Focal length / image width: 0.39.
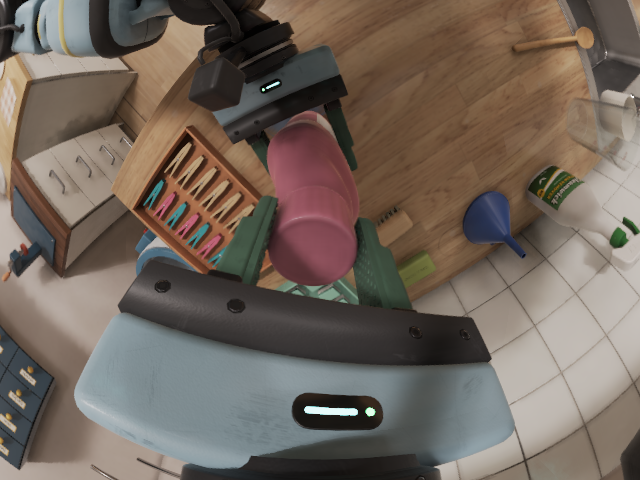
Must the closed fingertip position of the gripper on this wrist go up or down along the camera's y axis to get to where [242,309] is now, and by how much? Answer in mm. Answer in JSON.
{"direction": "down", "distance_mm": 29}

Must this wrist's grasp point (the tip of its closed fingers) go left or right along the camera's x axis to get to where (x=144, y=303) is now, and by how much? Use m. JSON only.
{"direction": "left", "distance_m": 0.040}

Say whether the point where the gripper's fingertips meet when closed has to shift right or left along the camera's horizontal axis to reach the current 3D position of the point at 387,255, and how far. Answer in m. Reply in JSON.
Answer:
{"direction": "right", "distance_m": 0.037}

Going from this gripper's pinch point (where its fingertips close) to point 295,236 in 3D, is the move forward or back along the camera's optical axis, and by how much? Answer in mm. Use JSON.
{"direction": "back", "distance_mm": 29}

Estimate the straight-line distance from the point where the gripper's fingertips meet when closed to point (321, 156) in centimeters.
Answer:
5.1

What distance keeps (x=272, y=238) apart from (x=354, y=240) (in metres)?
0.04

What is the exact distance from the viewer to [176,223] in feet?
1.32

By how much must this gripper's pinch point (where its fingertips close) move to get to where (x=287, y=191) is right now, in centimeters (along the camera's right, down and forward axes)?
(-1.9, -2.1, 1.0)

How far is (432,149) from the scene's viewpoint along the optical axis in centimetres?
33.8

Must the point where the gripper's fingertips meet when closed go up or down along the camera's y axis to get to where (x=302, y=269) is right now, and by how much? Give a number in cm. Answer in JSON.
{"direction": "down", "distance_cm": 2.8}

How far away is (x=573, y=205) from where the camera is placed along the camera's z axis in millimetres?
251

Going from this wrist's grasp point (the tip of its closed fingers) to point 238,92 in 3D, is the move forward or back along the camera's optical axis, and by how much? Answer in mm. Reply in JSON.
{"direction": "back", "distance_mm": 34}

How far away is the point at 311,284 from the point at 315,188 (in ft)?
0.18

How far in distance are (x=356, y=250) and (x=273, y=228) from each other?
45 mm

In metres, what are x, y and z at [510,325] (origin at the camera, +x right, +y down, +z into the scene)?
(0.332, 0.149, 0.323)

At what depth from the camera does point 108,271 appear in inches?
36.64

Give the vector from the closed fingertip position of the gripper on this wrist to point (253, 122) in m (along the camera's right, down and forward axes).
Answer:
(-0.054, -0.089, 0.038)

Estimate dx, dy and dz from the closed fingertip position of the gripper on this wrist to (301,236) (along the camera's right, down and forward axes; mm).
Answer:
(-6, 10, -29)

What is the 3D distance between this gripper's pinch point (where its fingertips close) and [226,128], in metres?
0.12

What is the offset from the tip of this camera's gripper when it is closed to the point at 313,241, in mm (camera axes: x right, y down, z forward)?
(0, 13, -27)
